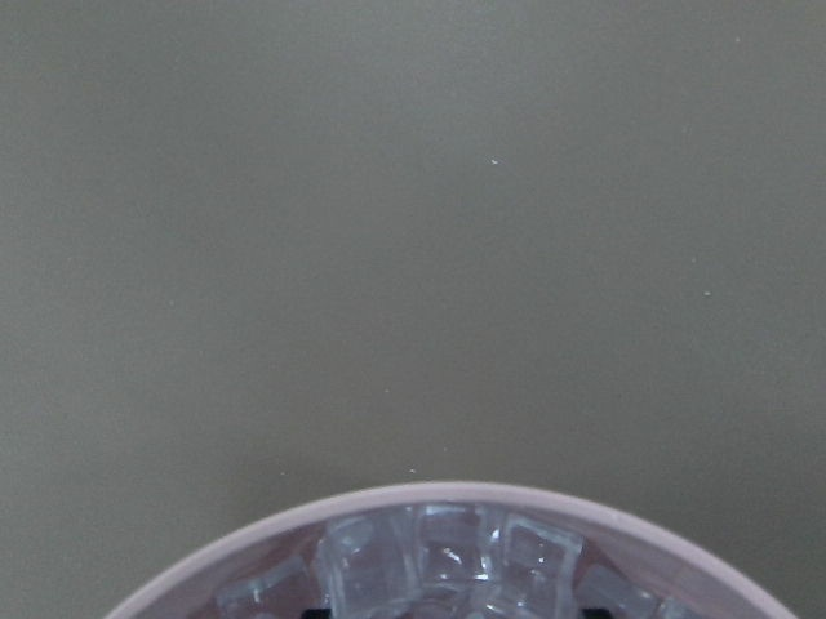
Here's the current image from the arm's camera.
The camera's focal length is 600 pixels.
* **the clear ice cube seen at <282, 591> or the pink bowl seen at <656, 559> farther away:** the clear ice cube
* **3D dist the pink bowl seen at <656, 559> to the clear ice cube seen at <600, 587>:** 2.8cm
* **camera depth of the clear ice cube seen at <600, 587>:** 14.6cm
